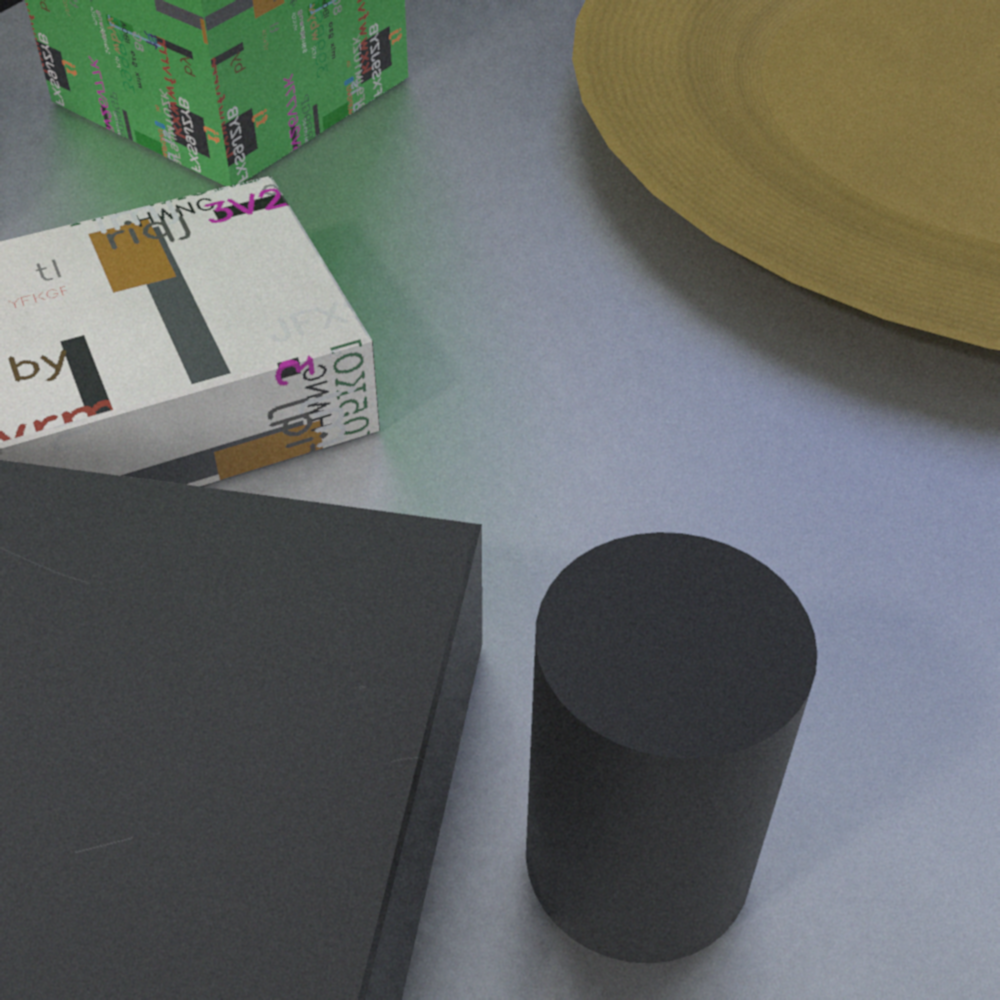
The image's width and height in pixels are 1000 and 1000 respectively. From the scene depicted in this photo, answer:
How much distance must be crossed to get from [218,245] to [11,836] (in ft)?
0.490

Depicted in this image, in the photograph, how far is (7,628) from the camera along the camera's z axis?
0.210 metres

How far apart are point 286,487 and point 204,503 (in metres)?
0.052

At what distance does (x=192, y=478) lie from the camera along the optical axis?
277mm

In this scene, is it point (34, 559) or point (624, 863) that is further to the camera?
point (34, 559)

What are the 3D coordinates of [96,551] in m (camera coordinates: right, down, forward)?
(-0.067, 0.009, 0.221)

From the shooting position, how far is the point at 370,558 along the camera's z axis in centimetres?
22.1

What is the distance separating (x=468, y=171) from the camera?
362 mm

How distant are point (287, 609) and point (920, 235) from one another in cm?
20.0

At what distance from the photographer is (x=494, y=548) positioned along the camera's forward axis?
27.0 centimetres

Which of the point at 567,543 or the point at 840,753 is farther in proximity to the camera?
the point at 567,543

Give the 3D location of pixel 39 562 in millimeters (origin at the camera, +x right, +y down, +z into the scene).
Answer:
(-76, 10, 220)

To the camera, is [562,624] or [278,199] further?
[278,199]

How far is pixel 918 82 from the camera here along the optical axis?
38.8 cm

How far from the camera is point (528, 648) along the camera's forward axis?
25.3 centimetres

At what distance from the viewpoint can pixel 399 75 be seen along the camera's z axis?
390mm

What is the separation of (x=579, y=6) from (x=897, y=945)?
1.036ft

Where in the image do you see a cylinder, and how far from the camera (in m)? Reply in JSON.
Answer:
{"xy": [660, 739], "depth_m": 0.168}
